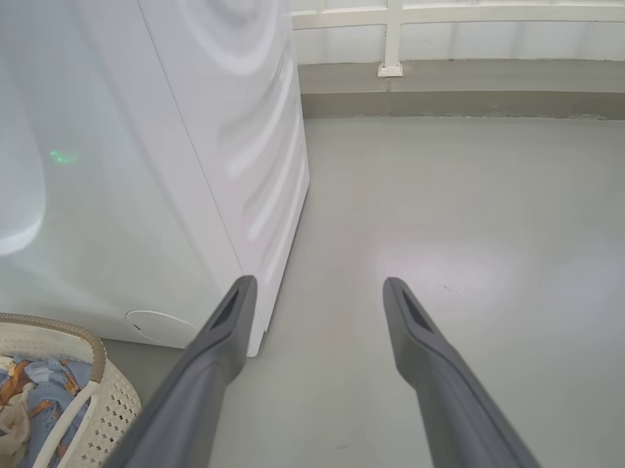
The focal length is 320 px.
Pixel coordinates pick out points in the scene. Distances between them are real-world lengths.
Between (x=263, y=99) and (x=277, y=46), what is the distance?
0.302ft

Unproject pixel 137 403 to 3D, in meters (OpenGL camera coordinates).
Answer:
(-0.218, -0.213, -0.388)

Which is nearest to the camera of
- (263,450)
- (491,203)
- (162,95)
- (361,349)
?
(162,95)

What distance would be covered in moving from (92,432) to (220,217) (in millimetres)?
243

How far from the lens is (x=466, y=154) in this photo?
0.74 metres

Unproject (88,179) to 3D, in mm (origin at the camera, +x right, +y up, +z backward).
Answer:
(-163, 40, -225)

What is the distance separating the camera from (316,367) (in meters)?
0.43

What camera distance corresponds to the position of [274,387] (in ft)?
1.38

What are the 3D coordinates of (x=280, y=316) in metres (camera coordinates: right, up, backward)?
(-0.049, -0.127, -0.494)

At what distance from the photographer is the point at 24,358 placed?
16.60 inches

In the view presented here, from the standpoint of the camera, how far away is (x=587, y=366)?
15.45 inches

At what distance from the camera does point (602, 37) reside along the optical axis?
0.85 meters

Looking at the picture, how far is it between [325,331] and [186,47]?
1.268 ft

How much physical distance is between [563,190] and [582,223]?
0.10 meters

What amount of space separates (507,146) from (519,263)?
1.214 ft

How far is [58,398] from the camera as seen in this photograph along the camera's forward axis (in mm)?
347

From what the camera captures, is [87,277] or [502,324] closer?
[87,277]

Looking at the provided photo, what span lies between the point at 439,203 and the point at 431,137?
0.25 meters

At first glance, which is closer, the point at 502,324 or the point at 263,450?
the point at 263,450

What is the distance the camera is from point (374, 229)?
0.60 m

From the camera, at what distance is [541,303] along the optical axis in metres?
0.46

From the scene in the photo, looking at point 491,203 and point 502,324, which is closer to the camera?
point 502,324

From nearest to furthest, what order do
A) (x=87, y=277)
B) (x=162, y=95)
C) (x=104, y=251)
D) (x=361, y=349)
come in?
1. (x=162, y=95)
2. (x=104, y=251)
3. (x=87, y=277)
4. (x=361, y=349)
